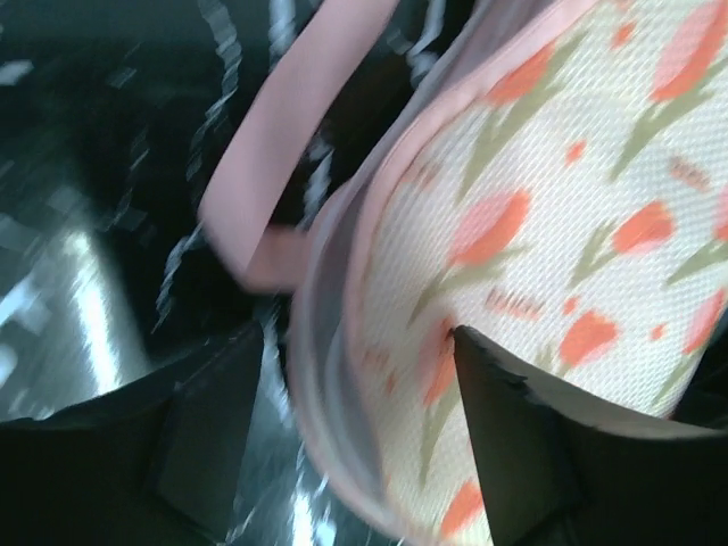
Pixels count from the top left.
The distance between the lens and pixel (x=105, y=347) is 13.9 centimetres.
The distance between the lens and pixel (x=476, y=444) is 12.8 centimetres.
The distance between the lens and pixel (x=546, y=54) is 12.2 centimetres.
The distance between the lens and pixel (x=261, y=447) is 17.2 centimetres.
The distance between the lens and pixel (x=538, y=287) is 14.5 centimetres.
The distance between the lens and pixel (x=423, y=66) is 15.2 centimetres.
